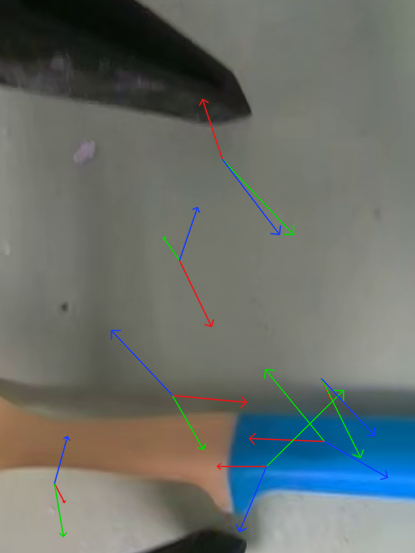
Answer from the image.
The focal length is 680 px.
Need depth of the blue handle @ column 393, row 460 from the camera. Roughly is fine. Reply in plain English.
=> Depth: 11cm.
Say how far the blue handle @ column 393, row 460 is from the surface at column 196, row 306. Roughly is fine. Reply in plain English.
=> Roughly 4cm in a straight line.
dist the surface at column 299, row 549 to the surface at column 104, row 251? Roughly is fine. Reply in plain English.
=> That's roughly 7cm.
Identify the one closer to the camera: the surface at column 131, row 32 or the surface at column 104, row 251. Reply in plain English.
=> The surface at column 131, row 32 sits closer.
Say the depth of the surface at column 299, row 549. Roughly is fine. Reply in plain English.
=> 12cm, roughly.
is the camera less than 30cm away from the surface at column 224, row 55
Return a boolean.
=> true
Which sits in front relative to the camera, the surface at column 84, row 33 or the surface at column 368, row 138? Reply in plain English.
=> That would be the surface at column 84, row 33.
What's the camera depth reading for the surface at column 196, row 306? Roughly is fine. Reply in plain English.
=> The surface at column 196, row 306 sits about 13cm away.
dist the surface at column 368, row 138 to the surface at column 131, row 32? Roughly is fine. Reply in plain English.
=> Approximately 5cm.
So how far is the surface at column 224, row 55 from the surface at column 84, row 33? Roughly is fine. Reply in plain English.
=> Best guess: 5cm.
